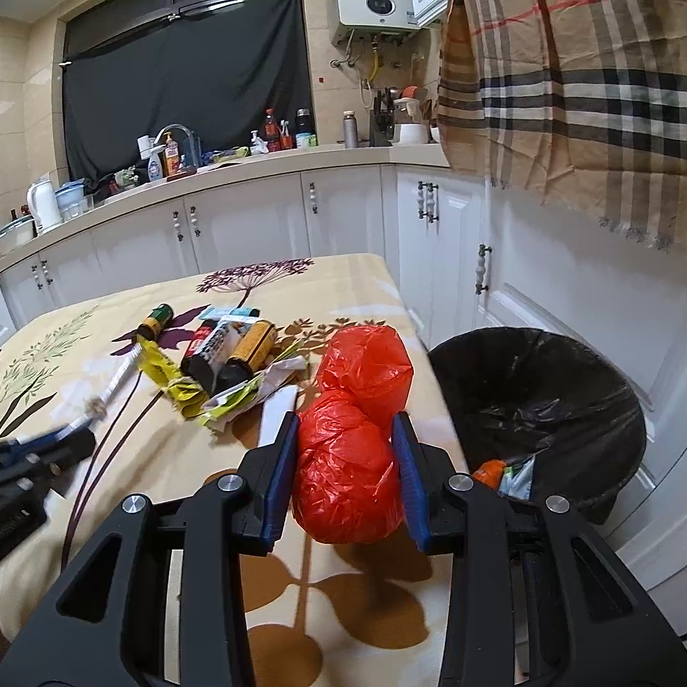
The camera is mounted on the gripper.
Measured from the camera, the red bag at (347, 497) is 3 inches away.
The direct distance between the black bin at (520, 392) and the red bag at (347, 497) works out to 16 inches.
The depth of the black bin is 16 inches.
